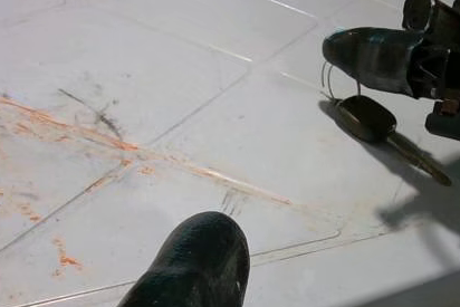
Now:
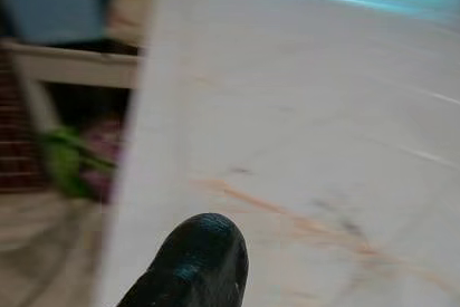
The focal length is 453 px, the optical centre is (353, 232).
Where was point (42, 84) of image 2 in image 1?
out of view
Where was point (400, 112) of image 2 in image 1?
[186, 2]
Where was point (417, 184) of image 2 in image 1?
[195, 77]
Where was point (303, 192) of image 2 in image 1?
[43, 83]
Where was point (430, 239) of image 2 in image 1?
[203, 133]
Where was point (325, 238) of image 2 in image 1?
[69, 133]
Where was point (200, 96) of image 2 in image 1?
out of view
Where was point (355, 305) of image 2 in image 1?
[100, 203]
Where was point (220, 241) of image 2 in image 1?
on the gripper
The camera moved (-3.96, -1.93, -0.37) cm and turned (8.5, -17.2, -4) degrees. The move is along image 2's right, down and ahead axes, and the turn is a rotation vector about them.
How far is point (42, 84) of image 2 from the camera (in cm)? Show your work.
In image 1: out of view, so can't triangulate
Depth ≈ 99.3 cm
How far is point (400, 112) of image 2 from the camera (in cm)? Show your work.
In image 1: (186, 2)
Lens distortion: small
Corrected for the turn = (186, 2) rotated by (-8.5, 17.2, 4) degrees = (347, 86)
Shift in x = 347 − 400 = -53 px
Pixels from centre = 347 − 353 = -6 px
Depth = (focal length × move right − pixels from centre × move ahead) / shift = (453 × (-3.96) − (-6) × (-0.37)) / (-53) = (-1793.88 − 2.22) / (-53) = -1796.1 / (-53) = 33.9 cm
